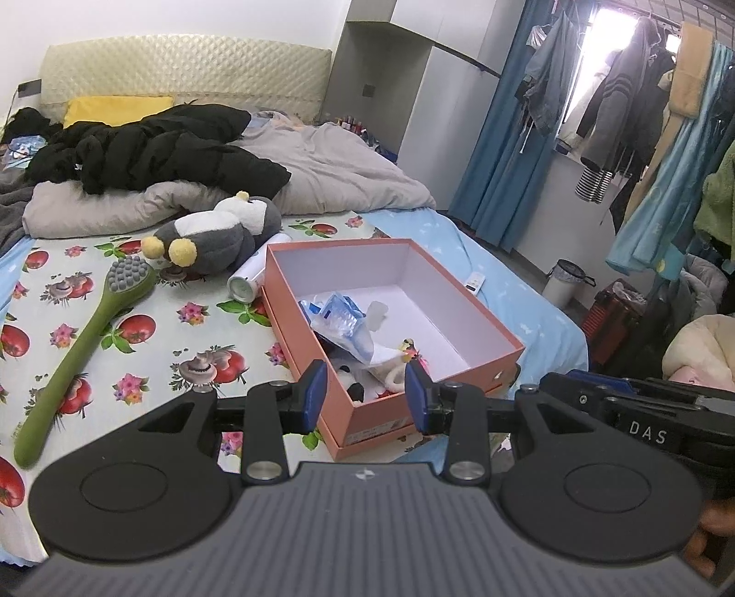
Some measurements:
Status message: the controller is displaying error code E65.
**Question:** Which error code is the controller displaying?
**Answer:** Error code E65

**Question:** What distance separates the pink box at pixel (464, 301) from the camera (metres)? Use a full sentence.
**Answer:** The z-distance from the camera to the pink box at pixel (464, 301) is 0.604 m.

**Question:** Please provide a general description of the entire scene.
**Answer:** The photograph shows a bedroom viewed from behind a black gripper, with various objects resting on a bed that has rumpled bedding at its far end. A plush toy and several other items lie on the patterned covering. Garments hang near a window on the right, and cabinets stand in the background.

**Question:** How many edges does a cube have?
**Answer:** Twelve edges

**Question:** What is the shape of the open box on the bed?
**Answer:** The open box is rectangular.

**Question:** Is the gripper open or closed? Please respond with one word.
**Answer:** Open

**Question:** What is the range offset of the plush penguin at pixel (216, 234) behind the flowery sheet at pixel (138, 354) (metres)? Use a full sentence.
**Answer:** The depth gap between the flowery sheet at pixel (138, 354) and the farther plush penguin at pixel (216, 234) is 0.138 m.

